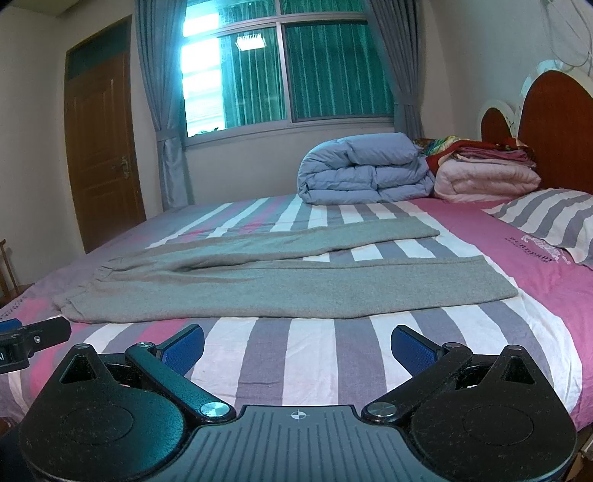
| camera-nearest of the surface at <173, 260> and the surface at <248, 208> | The surface at <173, 260>. |
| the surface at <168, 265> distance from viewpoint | 565 mm. |
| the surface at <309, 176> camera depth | 1091 mm. |
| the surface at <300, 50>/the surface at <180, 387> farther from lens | The surface at <300, 50>. |
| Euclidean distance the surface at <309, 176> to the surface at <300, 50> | 1343 mm. |
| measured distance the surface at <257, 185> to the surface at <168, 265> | 1451 mm. |
